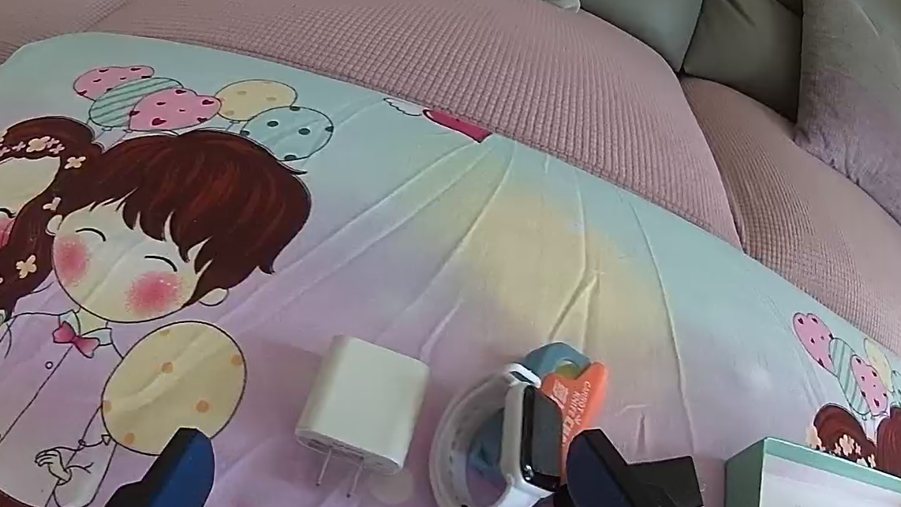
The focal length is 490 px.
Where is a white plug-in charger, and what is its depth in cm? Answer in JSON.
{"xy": [360, 414], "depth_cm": 17.3}
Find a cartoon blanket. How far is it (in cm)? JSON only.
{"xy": [97, 261], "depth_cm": 21.5}
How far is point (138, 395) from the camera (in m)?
0.185
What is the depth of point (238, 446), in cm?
18.1
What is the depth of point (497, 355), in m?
0.223
